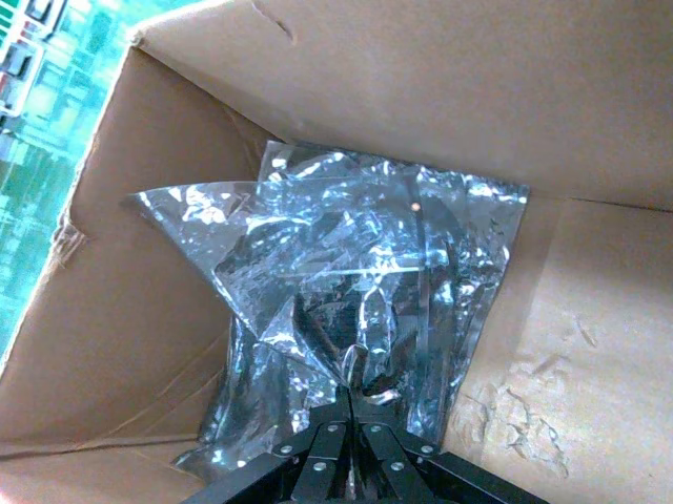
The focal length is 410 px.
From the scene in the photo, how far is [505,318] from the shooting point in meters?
0.218

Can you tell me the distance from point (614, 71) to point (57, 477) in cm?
30.3

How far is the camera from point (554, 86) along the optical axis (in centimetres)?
12.4

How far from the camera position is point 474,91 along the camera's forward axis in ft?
0.470

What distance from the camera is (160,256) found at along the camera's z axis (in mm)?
251

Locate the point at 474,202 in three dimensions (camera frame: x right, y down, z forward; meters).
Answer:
(0.077, -0.026, 0.226)

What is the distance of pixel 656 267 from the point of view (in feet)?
0.603

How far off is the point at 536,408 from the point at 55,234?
25.6 cm

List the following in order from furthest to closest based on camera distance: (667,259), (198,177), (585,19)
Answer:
1. (198,177)
2. (667,259)
3. (585,19)

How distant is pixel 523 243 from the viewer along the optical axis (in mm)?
222

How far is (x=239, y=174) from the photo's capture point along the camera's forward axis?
0.913 ft

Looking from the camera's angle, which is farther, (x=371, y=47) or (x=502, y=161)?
(x=502, y=161)

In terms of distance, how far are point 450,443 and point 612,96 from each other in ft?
0.593

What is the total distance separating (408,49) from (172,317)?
215 millimetres

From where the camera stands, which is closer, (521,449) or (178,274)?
(521,449)

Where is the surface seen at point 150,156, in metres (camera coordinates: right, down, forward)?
(-0.104, -0.053, 0.233)

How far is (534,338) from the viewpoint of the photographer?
0.207 meters

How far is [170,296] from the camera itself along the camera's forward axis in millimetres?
262

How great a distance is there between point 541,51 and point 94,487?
0.933 ft

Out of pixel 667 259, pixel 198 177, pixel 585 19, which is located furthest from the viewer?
pixel 198 177

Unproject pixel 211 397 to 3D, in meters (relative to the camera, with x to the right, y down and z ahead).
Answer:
(-0.090, 0.109, 0.305)

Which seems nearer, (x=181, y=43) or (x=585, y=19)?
(x=585, y=19)

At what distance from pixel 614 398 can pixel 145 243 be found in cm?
25.3
